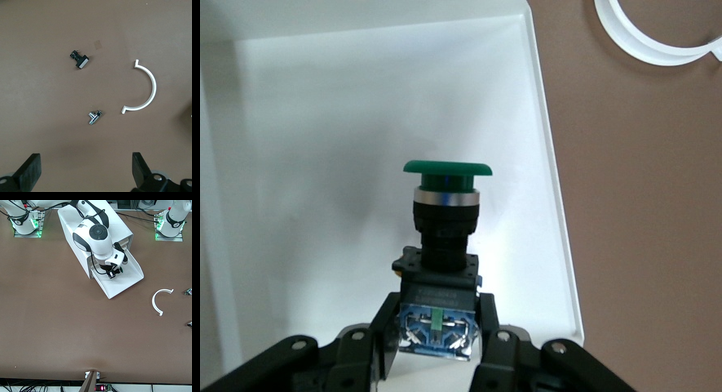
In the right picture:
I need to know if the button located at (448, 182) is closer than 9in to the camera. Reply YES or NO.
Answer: YES
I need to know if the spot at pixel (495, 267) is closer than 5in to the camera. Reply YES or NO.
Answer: NO
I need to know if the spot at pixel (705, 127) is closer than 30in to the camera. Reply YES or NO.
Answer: YES
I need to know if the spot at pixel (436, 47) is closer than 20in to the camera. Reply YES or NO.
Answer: YES
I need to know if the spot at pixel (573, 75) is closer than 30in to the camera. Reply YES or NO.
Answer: YES
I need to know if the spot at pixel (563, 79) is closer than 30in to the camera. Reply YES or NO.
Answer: YES
